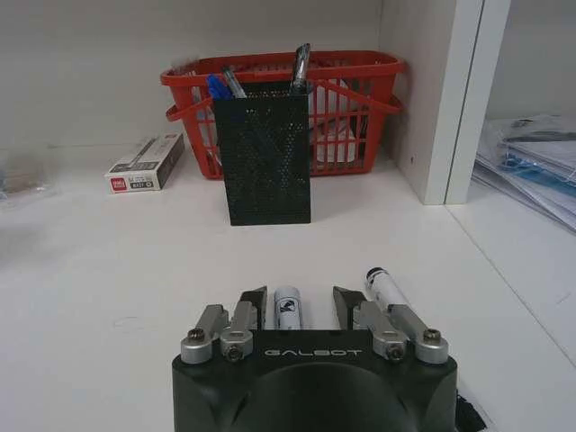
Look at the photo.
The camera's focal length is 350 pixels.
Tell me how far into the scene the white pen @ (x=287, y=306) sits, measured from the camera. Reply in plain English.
Approximately 8.0 inches.
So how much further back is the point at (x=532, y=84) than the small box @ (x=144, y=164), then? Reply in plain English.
Around 3.7 inches deeper.
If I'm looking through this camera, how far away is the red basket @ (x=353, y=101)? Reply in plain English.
About 13.5 inches.
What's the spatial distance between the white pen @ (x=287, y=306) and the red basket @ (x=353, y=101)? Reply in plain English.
8.9 inches
